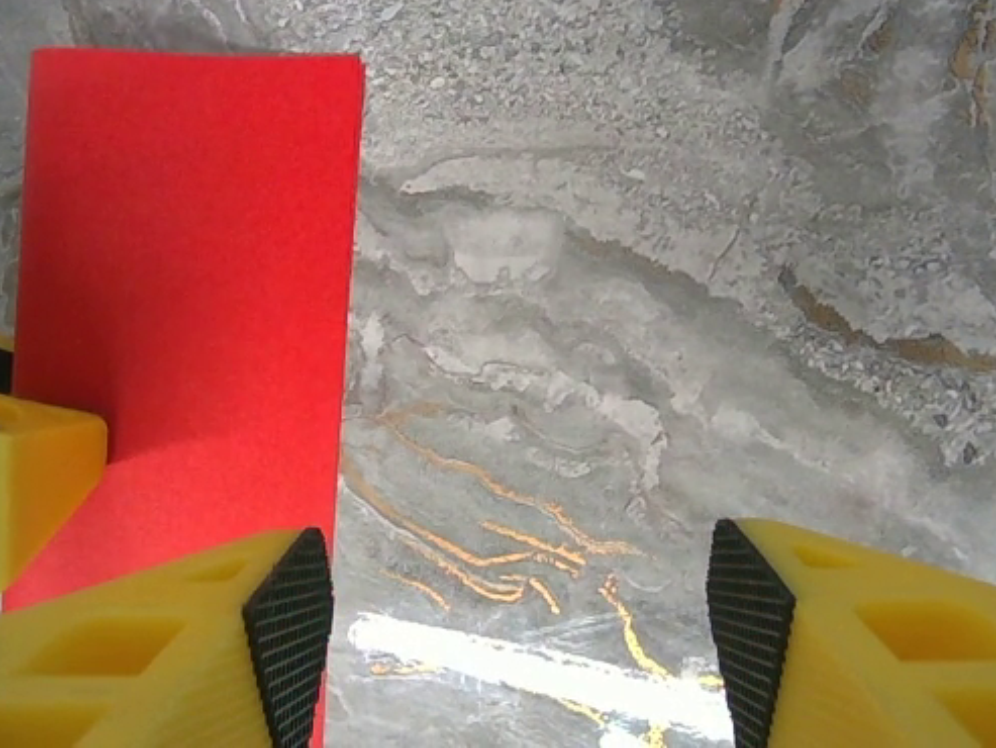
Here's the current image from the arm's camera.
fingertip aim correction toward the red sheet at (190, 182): Left 8 cm, up 1 cm.
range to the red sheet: 19 cm.
